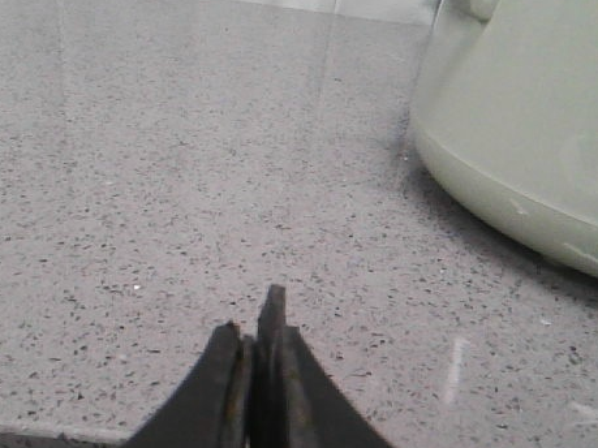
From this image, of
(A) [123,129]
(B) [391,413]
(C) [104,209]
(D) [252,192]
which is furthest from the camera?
(A) [123,129]

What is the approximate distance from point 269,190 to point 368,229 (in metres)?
0.055

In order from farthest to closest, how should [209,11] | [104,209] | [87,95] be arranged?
[209,11] > [87,95] > [104,209]

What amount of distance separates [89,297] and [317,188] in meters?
0.144

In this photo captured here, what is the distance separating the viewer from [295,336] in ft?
0.354

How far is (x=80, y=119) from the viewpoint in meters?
0.365

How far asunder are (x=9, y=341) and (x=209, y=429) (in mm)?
150

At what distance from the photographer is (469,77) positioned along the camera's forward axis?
0.287 m

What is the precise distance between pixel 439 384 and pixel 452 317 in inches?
1.63

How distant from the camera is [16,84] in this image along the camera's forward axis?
15.76 inches

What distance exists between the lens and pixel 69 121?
359 mm

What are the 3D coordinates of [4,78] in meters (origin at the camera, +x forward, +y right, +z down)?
(0.404, -0.190, -0.094)

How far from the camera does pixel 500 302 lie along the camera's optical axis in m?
0.263

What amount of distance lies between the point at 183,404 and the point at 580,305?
229mm

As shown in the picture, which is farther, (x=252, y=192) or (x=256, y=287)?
(x=252, y=192)

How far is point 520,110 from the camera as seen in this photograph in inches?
10.41

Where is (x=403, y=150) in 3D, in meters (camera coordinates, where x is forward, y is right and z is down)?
(0.396, 0.064, -0.045)

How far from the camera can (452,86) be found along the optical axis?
299 millimetres

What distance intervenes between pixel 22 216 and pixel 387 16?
580 mm

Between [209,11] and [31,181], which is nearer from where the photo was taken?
[31,181]

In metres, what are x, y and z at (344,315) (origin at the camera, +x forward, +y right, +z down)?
(0.239, 0.017, 0.034)

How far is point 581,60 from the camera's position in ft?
0.799

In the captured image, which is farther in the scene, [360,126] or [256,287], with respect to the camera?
[360,126]
